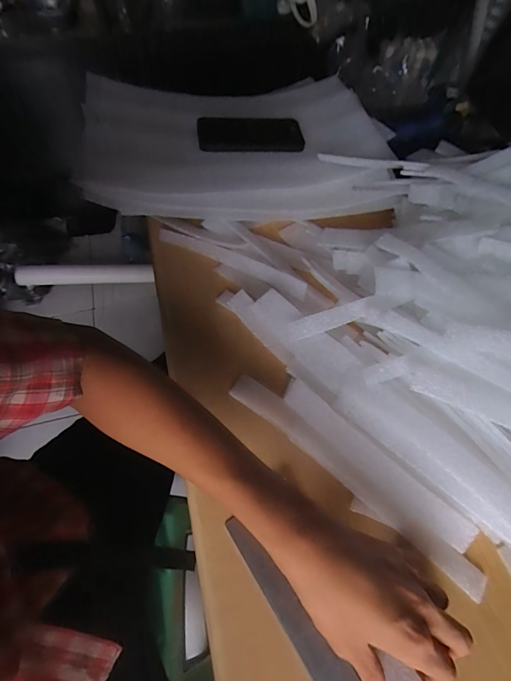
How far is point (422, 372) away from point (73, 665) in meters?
0.408

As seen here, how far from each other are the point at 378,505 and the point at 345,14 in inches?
52.98

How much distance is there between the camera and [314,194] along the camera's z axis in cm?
50.1

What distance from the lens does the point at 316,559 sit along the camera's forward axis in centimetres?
24.1

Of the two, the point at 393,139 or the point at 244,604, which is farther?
the point at 393,139

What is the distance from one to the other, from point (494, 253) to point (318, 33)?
111.8 cm

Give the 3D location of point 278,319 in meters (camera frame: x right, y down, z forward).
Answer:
(0.025, -0.023, 0.399)

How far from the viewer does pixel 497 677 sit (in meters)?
0.276

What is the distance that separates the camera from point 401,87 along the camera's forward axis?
1121mm

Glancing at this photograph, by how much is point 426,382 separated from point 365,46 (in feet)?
4.130

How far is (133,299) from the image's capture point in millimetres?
1389

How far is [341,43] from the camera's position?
3.714 ft

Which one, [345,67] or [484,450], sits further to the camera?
[345,67]

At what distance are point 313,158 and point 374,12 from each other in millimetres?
919

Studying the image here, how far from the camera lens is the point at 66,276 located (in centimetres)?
130.2

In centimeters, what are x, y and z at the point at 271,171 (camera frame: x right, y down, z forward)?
(2.2, -23.4, 51.5)

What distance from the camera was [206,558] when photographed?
0.319 meters

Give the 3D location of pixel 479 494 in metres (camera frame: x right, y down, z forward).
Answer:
(0.181, 0.124, 0.300)

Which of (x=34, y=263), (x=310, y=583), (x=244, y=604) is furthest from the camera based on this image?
(x=34, y=263)

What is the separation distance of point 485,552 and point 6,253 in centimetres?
143.6

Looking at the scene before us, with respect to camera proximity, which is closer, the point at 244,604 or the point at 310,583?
the point at 310,583

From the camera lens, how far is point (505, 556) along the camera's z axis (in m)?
0.315

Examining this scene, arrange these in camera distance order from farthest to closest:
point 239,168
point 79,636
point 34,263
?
1. point 34,263
2. point 239,168
3. point 79,636
